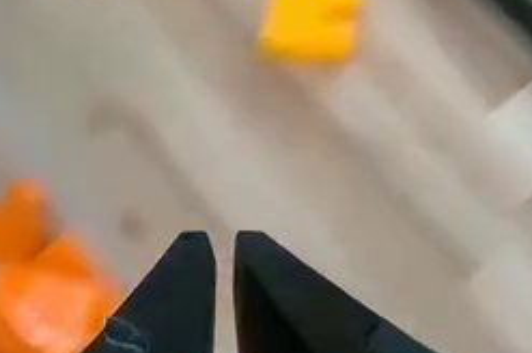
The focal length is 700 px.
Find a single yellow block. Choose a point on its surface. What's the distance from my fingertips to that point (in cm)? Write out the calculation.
Where the fingertips would meet: at (237, 266), depth ~ 10.9 cm
Single yellow block: at (313, 5), depth ~ 45.5 cm
Forward = object depth - fingertip depth = 45.5 - 10.9 = 34.6 cm
Right of the fingertips ~ 8.3 cm
Down from the fingertips ~ -11.1 cm
Distance = sqrt(forward**2 + right**2 + down**2) = sqrt(34.6**2 + 8.3**2 + (-11.1)**2) = 37.3 cm
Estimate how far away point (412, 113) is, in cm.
45.5
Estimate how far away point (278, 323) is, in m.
0.078
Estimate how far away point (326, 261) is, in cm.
43.7
